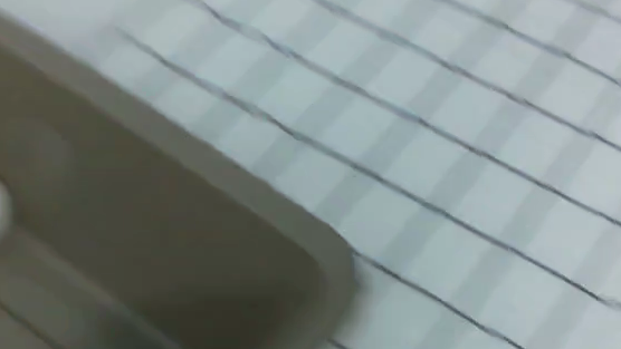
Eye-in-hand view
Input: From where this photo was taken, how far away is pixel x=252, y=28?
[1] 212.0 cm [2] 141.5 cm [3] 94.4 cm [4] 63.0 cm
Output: 4
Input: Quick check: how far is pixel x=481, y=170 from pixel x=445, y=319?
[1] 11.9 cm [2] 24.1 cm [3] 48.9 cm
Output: 1
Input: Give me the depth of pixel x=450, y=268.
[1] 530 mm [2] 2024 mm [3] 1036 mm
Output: 1
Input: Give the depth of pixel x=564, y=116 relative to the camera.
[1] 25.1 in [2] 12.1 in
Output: 1
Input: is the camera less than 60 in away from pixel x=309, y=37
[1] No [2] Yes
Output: 2
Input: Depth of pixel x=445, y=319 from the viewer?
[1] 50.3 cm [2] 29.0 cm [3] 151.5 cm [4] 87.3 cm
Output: 1
